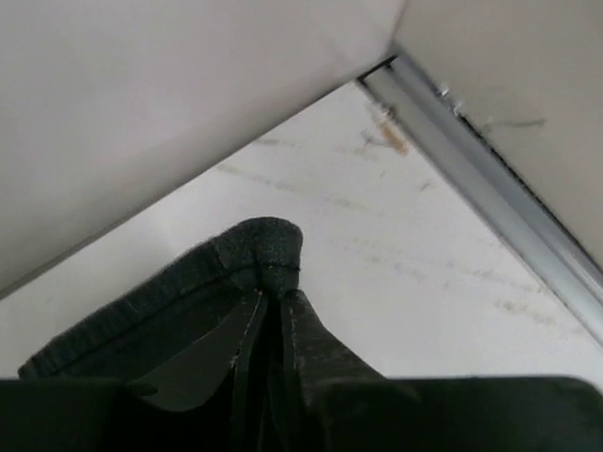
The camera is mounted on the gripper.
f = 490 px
(1) Pixel 54,34 from the folded hem located at 254,243, distance?
[1] 5.1 in
[2] 10.2 in
Solution: 1
(2) Which sits in front relative to the camera, pixel 386,51 or the folded hem located at 254,243?
[1] pixel 386,51
[2] the folded hem located at 254,243
Solution: 2
(3) Let me know the depth of pixel 477,217.
[1] 13.8 in
[2] 9.6 in
Solution: 1
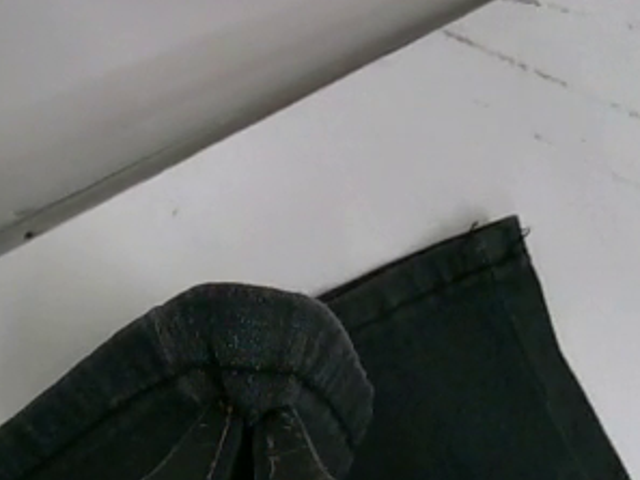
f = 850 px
(4) Pixel 623,65 from the trousers located at 470,401, distance?
[1] 6.4 in
[2] 11.5 in
[3] 3.6 in
Solution: 1
(5) Which sits in front relative to the camera, pixel 623,65 or the trousers located at 470,401?
[1] the trousers located at 470,401
[2] pixel 623,65
Solution: 1
(6) Let me know the depth of pixel 201,113.
[1] 13.2 in
[2] 6.8 in
Solution: 1
